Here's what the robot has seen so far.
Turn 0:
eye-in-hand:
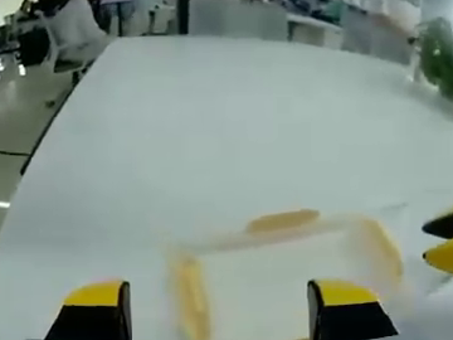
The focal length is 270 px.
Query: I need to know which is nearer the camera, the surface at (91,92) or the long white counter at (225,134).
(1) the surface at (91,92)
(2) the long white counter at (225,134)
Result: (2) the long white counter at (225,134)
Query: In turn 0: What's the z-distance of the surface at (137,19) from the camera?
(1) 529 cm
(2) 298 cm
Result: (2) 298 cm
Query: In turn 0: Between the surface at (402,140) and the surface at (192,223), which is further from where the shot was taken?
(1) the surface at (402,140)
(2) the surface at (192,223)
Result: (1) the surface at (402,140)
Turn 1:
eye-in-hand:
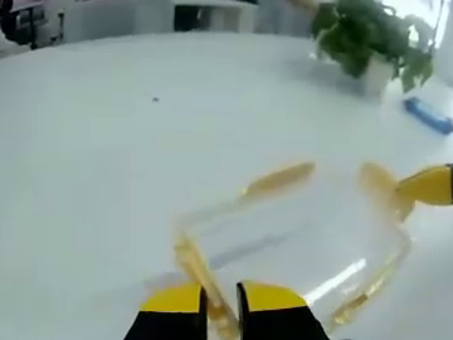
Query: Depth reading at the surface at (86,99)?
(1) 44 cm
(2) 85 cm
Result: (1) 44 cm
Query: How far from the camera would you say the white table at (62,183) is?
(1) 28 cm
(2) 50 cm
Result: (1) 28 cm
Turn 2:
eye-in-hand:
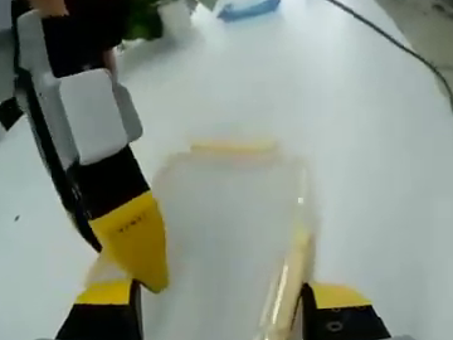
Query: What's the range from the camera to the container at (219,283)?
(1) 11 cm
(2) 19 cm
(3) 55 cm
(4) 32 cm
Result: (2) 19 cm
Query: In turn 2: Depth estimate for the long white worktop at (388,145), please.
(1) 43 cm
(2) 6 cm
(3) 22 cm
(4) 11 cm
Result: (3) 22 cm
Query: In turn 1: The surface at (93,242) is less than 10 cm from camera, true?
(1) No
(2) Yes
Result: (1) No
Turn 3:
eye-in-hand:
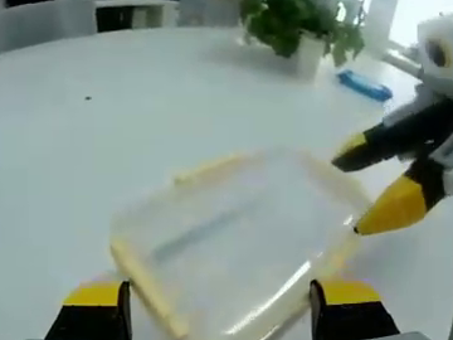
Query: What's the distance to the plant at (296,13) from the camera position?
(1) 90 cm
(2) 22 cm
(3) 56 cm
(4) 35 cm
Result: (3) 56 cm
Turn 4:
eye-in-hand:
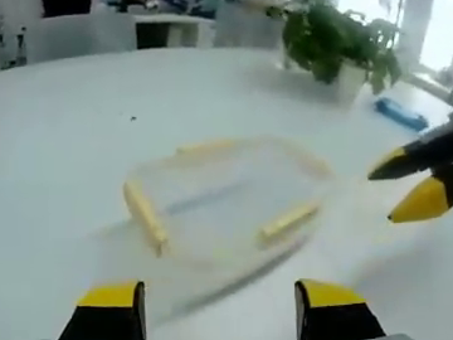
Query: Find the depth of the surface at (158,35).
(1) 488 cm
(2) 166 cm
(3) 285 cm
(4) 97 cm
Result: (3) 285 cm
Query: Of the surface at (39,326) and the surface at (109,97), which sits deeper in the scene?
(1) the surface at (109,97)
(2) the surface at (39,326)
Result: (1) the surface at (109,97)
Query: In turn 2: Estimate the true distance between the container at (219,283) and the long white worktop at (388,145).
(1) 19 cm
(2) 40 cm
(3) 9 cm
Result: (1) 19 cm
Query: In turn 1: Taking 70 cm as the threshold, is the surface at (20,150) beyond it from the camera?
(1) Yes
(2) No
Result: (2) No
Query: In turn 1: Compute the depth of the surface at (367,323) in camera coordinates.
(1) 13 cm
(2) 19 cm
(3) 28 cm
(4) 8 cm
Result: (2) 19 cm
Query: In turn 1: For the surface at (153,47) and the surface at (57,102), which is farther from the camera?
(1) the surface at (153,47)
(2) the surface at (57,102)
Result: (1) the surface at (153,47)
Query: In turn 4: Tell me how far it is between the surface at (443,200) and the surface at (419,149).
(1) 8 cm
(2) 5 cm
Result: (1) 8 cm
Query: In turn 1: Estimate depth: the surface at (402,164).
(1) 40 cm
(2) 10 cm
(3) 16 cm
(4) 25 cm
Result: (1) 40 cm
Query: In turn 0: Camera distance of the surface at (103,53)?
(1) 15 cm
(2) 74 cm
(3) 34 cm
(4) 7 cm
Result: (2) 74 cm
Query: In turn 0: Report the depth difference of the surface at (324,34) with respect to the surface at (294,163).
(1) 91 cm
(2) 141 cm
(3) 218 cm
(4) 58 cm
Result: (3) 218 cm
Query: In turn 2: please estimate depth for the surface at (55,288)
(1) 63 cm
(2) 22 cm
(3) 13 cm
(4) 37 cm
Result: (2) 22 cm
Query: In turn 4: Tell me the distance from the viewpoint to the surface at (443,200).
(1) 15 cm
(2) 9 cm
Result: (1) 15 cm
